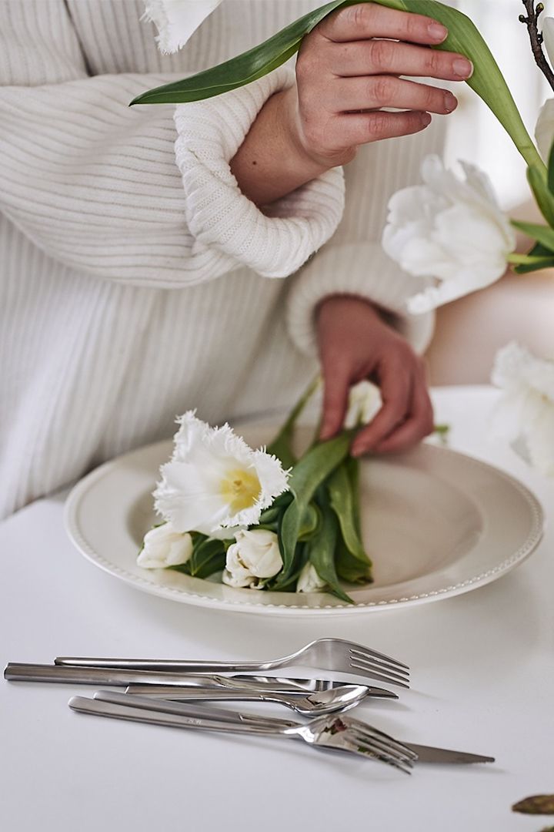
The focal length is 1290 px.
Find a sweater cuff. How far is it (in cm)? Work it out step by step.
Pixel: (226, 197)
Endpoints: (198, 102), (295, 270)
Size in pixels = sqrt((295 - 198)^2 + (270 - 102)^2) = 194 px
Actual size ≈ 11.7 cm
Distance = focal length * actual size / size in pixels = 1290 * 11.7 / 194 = 77.8 cm
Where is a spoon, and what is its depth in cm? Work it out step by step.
Pixel: (297, 702)
Endpoints: (125, 692), (397, 697)
Size in pixels = sqrt((397 - 125)^2 + (697 - 692)^2) = 272 px
Actual size ≈ 13.9 cm
Distance = focal length * actual size / size in pixels = 1290 * 13.9 / 272 = 65.9 cm
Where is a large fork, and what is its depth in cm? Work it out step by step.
Pixel: (304, 655)
Endpoints: (55, 661), (406, 665)
Size in pixels = sqrt((406 - 55)^2 + (665 - 661)^2) = 351 px
Actual size ≈ 18.6 cm
Distance = focal length * actual size / size in pixels = 1290 * 18.6 / 351 = 68.4 cm
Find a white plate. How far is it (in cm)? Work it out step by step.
Pixel: (401, 531)
Endpoints: (69, 531), (541, 531)
Size in pixels = 541 - 69 = 472 px
Actual size ≈ 31.1 cm
Distance = focal length * actual size / size in pixels = 1290 * 31.1 / 472 = 85.0 cm
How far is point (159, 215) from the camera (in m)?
0.824
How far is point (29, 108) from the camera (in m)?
0.826
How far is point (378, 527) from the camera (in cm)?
87.3
